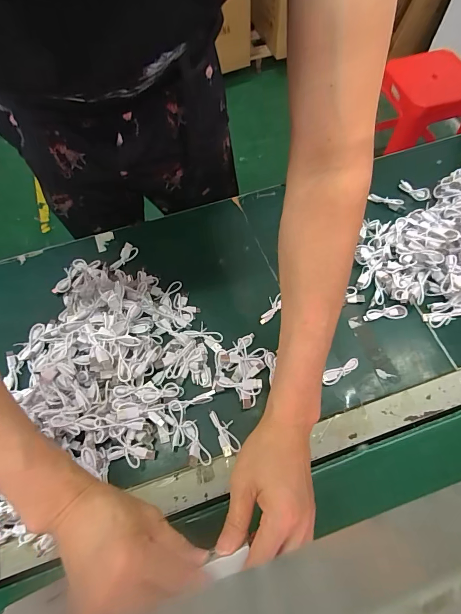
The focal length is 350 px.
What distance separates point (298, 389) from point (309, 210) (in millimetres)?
169

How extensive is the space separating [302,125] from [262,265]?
27.9cm

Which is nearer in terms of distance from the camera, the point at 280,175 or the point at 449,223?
the point at 449,223

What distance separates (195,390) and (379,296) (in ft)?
0.994

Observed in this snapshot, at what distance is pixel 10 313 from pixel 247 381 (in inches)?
15.97

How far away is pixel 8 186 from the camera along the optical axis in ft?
6.305

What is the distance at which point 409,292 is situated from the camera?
1.695ft

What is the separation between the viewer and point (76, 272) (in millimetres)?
555

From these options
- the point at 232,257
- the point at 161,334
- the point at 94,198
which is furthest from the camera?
the point at 94,198

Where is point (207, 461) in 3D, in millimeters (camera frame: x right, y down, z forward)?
(-29, 193, 436)

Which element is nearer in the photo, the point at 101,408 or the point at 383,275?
the point at 101,408

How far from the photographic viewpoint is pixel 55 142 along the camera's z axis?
0.536 metres

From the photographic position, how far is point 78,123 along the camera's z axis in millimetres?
534

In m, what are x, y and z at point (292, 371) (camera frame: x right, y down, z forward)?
(0.060, 0.063, 0.339)

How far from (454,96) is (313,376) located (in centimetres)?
175.4

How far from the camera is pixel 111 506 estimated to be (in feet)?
0.983

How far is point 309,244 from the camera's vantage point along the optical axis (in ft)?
1.057

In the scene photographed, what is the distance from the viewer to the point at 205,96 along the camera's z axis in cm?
56.7

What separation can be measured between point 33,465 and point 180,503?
0.193 metres

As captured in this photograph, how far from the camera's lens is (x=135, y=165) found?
610mm

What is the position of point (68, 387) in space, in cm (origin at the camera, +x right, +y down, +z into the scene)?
(-19.4, 9.6, 41.9)

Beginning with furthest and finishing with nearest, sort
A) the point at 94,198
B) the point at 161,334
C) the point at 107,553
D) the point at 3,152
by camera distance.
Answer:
the point at 3,152
the point at 94,198
the point at 161,334
the point at 107,553

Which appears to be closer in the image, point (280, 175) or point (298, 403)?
point (298, 403)
